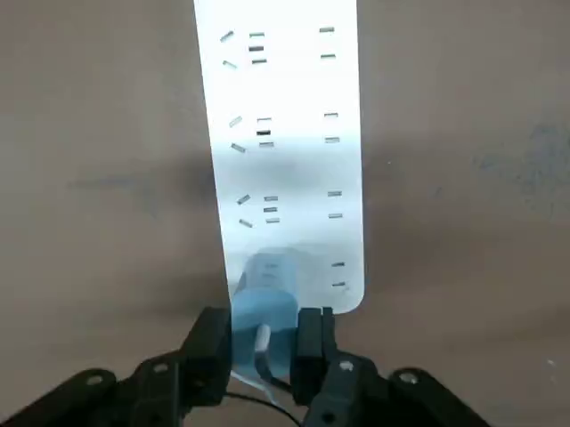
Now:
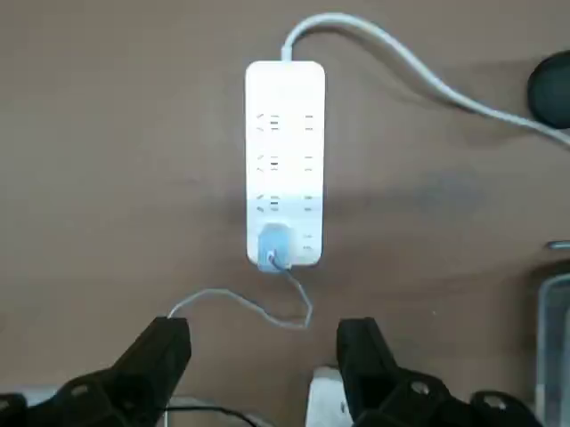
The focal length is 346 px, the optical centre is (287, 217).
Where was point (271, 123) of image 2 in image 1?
[250, 49]
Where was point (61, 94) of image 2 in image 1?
out of view
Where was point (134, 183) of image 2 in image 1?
[7, 192]
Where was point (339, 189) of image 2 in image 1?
[387, 170]
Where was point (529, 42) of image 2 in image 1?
out of view
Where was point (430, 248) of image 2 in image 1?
[547, 261]
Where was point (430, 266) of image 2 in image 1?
[546, 290]
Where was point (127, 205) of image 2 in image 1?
[3, 233]
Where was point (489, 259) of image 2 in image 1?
out of view
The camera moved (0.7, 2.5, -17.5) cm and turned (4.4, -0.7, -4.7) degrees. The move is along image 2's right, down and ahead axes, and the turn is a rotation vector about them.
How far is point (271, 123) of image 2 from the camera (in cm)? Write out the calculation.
In image 1: (250, 49)
Lens distortion: small
Corrected for the turn = (250, 49) rotated by (-4.4, 0.7, 4.7) degrees = (268, 79)
Parallax in y = 79 - 123 = -44 px
Pixels from centre = 79 - 217 = -138 px
Depth = (focal length × move down - pixels from centre × move ahead) / parallax = (346 × 2.5 - (-138) × (-17.5)) / (-44) = (865 - 2415) / (-44) = -1550 / (-44) = 35.2 cm
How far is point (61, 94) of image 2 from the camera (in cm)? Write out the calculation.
In image 1: out of view, so can't triangulate
Estimated depth ≈ 36.7 cm
